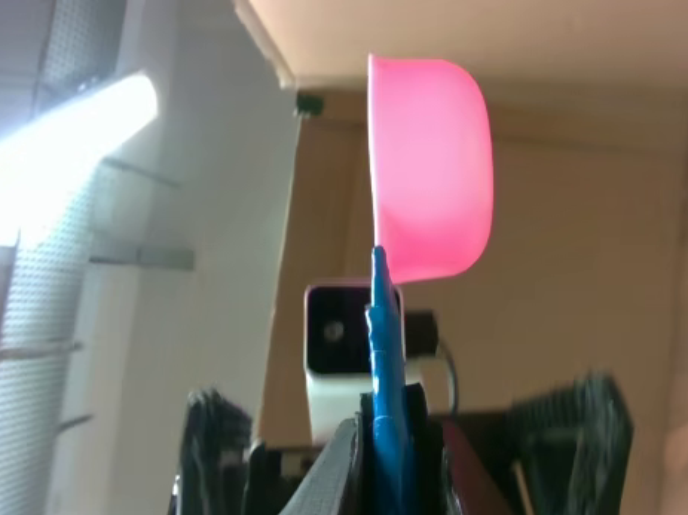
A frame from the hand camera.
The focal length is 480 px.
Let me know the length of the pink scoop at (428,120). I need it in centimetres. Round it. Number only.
6

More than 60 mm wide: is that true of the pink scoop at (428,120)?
No.

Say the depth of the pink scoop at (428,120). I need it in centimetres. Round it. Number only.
13

